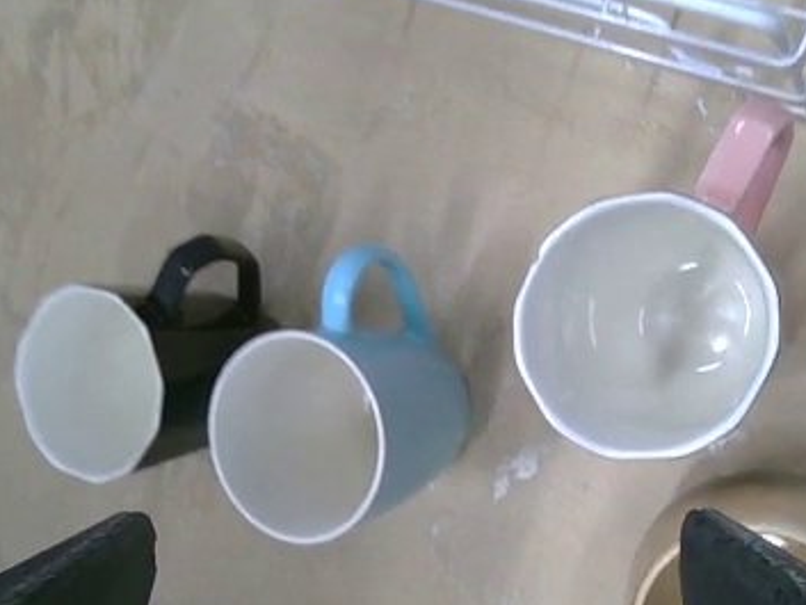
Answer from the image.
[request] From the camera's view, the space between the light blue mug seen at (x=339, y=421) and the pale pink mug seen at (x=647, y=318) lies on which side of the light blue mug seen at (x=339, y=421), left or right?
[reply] Right
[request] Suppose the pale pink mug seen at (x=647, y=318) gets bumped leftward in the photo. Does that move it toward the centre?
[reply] Yes
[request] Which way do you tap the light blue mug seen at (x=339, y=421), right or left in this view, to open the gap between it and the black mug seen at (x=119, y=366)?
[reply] Right
